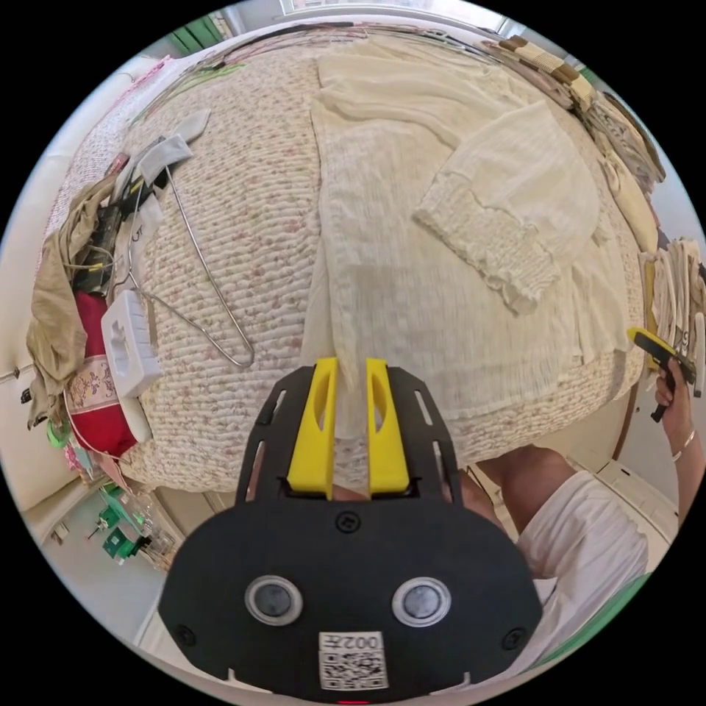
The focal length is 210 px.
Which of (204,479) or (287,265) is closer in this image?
(287,265)

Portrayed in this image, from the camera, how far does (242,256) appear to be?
0.606 feet

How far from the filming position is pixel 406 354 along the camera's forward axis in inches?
7.77

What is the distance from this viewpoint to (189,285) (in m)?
0.18

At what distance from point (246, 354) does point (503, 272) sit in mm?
286

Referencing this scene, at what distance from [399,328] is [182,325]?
0.24 meters

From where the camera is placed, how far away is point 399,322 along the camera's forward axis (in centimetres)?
19.0

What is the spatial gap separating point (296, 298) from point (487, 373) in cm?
21.2

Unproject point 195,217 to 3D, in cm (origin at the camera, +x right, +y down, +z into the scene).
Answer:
(-20.0, -17.7, 17.2)

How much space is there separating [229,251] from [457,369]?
276 millimetres

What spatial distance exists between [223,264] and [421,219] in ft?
0.70

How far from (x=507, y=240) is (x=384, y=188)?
14.3 centimetres

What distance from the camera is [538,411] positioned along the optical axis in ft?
0.71

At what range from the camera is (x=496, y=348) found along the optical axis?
196 mm

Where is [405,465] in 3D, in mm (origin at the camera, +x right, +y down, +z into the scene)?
(17, 37, 67)

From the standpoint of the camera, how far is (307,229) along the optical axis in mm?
174

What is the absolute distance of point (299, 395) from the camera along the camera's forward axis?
9.2cm

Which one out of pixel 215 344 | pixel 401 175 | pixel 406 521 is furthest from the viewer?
pixel 215 344

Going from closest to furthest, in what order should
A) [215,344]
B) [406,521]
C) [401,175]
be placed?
[406,521] → [401,175] → [215,344]

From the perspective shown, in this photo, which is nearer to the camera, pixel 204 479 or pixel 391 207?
pixel 391 207

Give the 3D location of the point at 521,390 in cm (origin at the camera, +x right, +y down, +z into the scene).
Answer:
(20.0, 3.7, 20.6)

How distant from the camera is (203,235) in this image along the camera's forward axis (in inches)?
6.93
